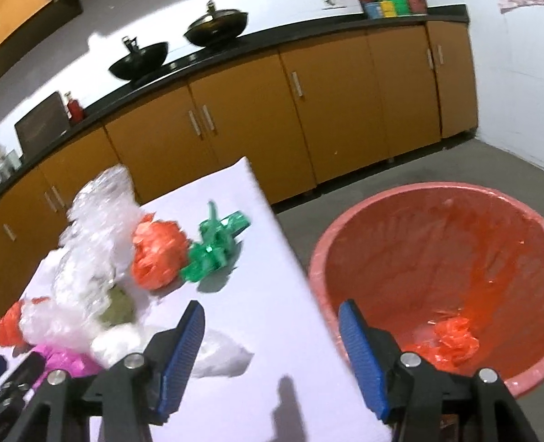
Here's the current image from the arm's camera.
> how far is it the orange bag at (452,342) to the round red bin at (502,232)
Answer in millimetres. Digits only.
160
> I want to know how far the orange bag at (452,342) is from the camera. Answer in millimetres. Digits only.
297
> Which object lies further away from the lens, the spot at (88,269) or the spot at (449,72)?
spot at (449,72)
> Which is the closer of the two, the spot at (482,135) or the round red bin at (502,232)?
round red bin at (502,232)
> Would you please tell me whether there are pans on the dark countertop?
Yes, there are dark pans on the countertop.
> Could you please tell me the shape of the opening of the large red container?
Round.
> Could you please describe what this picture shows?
A two-fingered gripper is held over a white table with crumpled bags in several colours, beside a large round red tub with a crumpled orange-red item inside, in a room with brown cabinets under a dark countertop.
